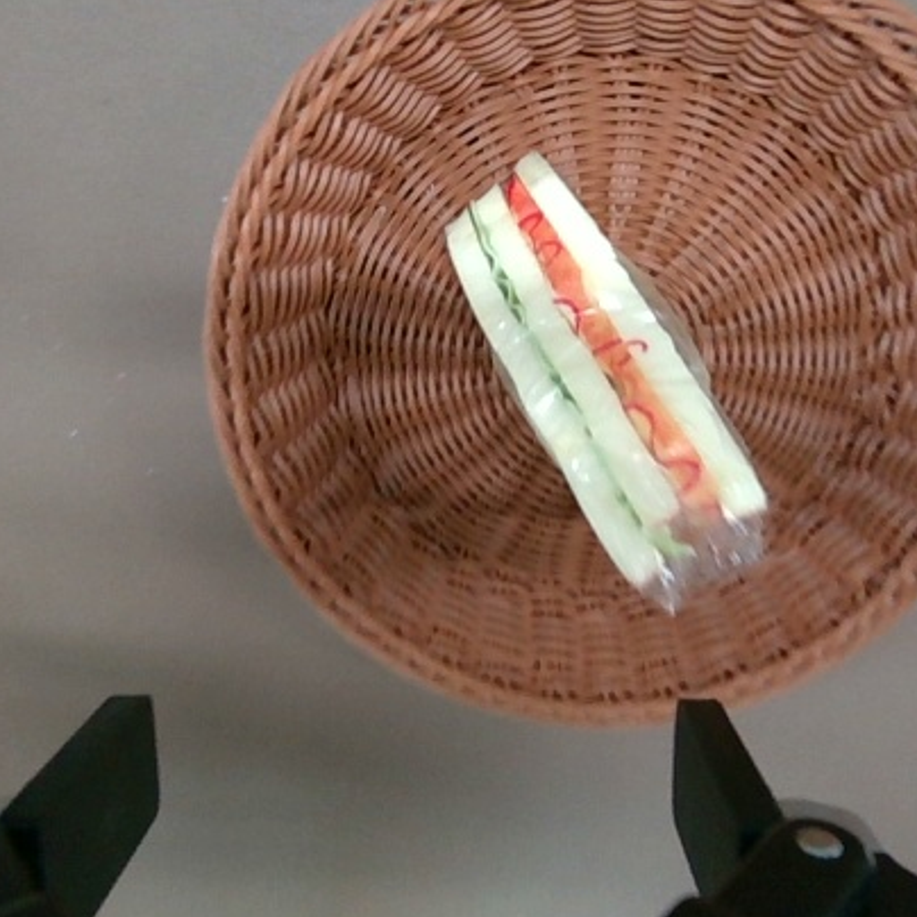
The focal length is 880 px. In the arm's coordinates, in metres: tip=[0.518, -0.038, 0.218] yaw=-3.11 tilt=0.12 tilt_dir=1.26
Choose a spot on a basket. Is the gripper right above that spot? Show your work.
Basket: pixel (346, 214)
Going straight down, the gripper lands at: (474, 419)
Offset right in the image ≈ -0.047 m
Offset up in the image ≈ 0.082 m
Image right, in the arm's axes = (cos(yaw), sin(yaw)) = (cos(-3.11), sin(-3.11)) = (-1.000, -0.032)
Image up, in the arm's axes = (-sin(yaw), cos(yaw)) = (0.032, -1.000)
Move = offset right × image right + offset up × image up = -0.047 × (-1.000, -0.032) + 0.082 × (0.032, -1.000) = (0.050, -0.080) m
Goal = tip + move = (0.518, -0.038) + (0.050, -0.080) = (0.568, -0.118) m
Distance to move = √(0.050² + (-0.080)²) = 0.094 m
Lined up (within 0.02 m)? 0.094 ≥ 0.02, so no
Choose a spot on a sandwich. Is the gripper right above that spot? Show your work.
Sandwich: pixel (600, 377)
Going straight down, the gripper lands at: (474, 419)
Offset right in the image ≈ 0.043 m
Offset up in the image ≈ 0.036 m
Image right, in the arm's axes = (cos(yaw), sin(yaw)) = (cos(-3.11), sin(-3.11)) = (-1.000, -0.032)
Image up, in the arm's axes = (-sin(yaw), cos(yaw)) = (0.032, -1.000)
Move = offset right × image right + offset up × image up = 0.043 × (-1.000, -0.032) + 0.036 × (0.032, -1.000) = (-0.042, -0.037) m
Goal = tip + move = (0.518, -0.038) + (-0.042, -0.037) = (0.476, -0.075) m
Distance to move = √((-0.042)² + (-0.037)²) = 0.056 m
Lined up (within 0.02 m)? 0.056 ≥ 0.02, so no
